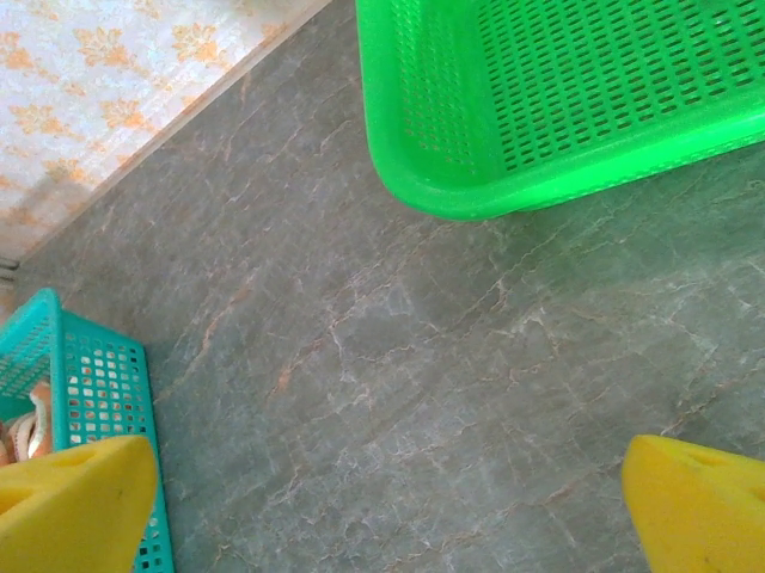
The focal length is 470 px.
For the teal basket at [109, 382], what's the left/right correction for the gripper?
Answer:
It's 269 mm to the left.
Please estimate how far the teal basket at [109, 382] lies ahead of the gripper tips along its pointing axis.
Answer:
Something like 292 mm.
